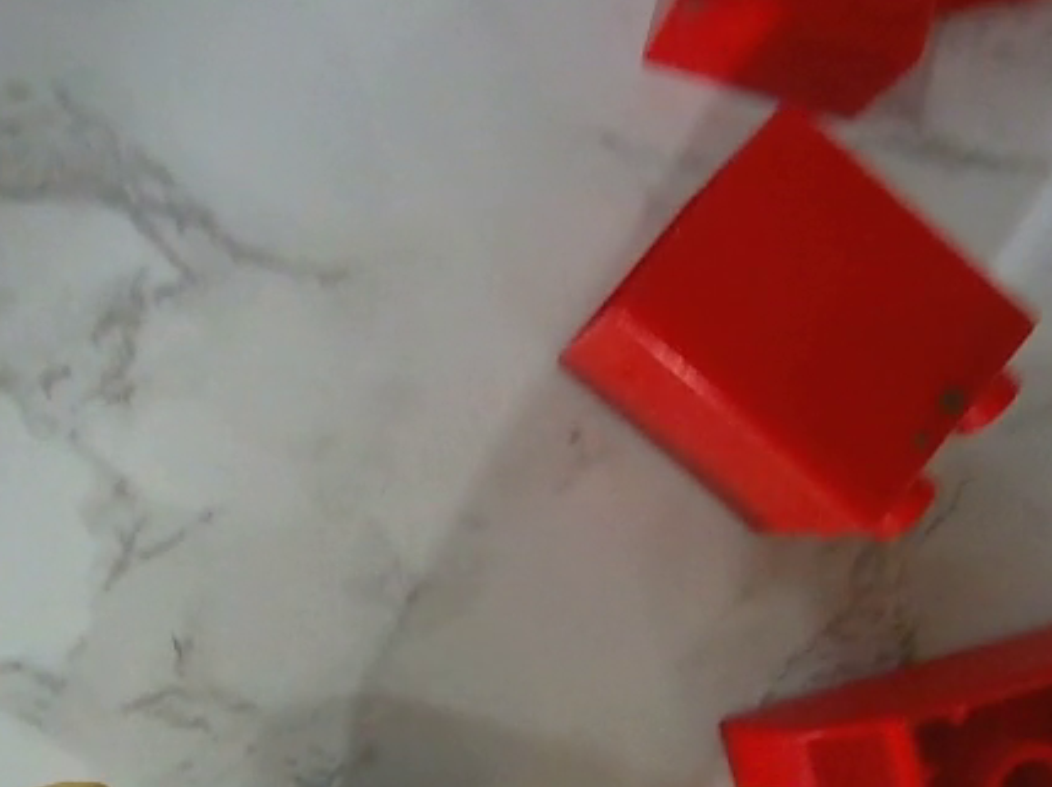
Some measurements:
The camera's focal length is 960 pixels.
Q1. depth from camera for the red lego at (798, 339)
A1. 11 centimetres

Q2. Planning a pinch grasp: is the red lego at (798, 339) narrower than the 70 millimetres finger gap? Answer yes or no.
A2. Yes

